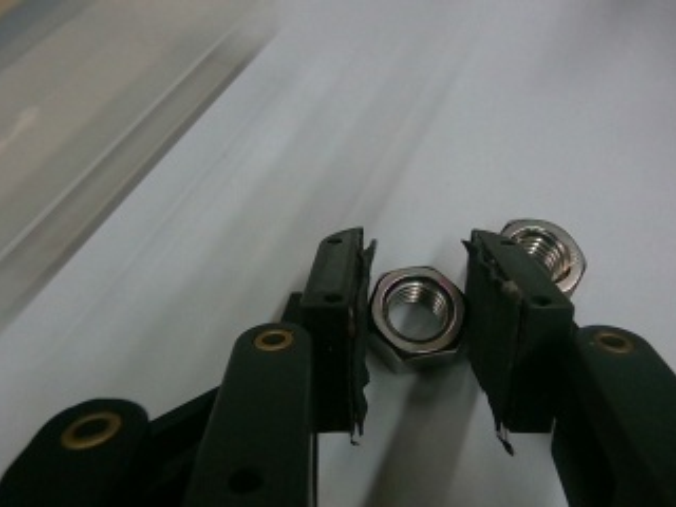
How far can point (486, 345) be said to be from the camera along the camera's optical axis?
0.081 metres

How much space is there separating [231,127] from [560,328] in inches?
4.33

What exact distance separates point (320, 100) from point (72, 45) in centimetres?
8.6

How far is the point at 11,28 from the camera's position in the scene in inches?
6.40

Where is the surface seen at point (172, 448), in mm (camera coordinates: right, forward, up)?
(-22, 64, -27)

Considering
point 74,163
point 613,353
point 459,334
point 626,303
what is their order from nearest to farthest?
point 613,353
point 459,334
point 626,303
point 74,163

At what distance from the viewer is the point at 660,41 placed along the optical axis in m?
0.159

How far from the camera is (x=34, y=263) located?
0.119 m

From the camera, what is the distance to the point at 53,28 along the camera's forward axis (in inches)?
6.38

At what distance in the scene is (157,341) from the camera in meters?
0.108

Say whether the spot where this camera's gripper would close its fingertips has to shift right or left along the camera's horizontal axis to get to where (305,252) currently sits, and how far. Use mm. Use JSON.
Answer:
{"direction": "left", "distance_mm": 27}

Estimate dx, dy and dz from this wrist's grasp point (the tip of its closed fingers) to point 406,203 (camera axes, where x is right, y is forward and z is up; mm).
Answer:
(0, 13, 21)

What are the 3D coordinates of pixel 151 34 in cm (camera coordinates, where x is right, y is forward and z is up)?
(-6.4, 16.2, 7.5)

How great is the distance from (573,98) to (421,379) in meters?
0.108

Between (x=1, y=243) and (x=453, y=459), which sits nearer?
(x=453, y=459)

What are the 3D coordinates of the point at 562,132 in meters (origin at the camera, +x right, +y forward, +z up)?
(0.070, 0.138, 0.038)

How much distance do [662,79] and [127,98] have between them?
0.177 meters

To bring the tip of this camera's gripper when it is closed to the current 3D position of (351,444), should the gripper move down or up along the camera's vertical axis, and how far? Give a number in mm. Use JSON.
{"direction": "down", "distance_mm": 32}

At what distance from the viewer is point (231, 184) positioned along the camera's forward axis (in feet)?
0.426

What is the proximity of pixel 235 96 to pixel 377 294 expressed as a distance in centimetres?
9.0

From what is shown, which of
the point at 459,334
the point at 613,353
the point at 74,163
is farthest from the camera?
the point at 74,163

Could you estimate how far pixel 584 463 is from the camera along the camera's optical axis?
0.059 m

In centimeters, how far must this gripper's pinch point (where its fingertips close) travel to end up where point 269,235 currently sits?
3.9

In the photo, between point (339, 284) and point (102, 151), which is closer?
point (339, 284)

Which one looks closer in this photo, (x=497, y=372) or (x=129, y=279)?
(x=497, y=372)

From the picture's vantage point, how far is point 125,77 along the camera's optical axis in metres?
0.151
